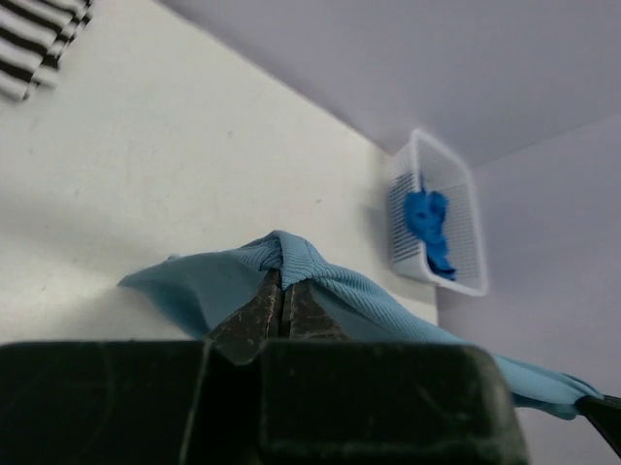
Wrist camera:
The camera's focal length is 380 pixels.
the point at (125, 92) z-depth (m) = 0.525
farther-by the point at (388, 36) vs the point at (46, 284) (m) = 0.238
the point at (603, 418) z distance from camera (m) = 0.327
